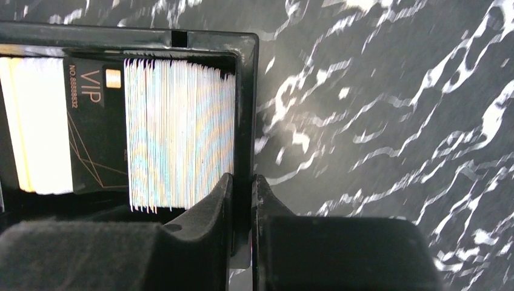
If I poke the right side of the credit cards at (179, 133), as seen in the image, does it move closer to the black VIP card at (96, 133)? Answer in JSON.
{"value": "yes"}
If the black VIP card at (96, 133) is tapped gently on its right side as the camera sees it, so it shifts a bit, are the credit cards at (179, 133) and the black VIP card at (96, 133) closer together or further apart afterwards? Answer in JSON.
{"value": "further apart"}
